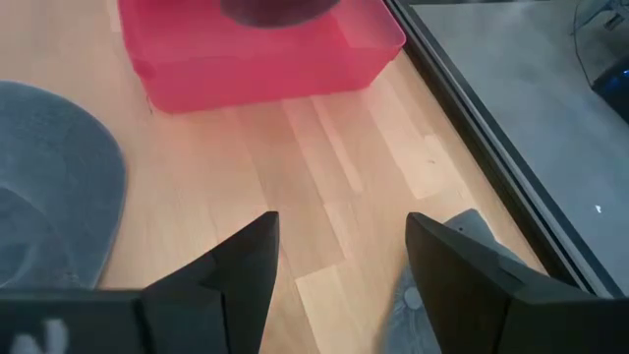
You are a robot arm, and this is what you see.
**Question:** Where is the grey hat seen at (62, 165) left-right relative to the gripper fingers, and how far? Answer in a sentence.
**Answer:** The left/right gap between the gripper fingers and the grey hat seen at (62, 165) measures 7.0 inches to the left.

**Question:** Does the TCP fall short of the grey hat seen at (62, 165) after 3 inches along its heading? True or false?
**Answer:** True.

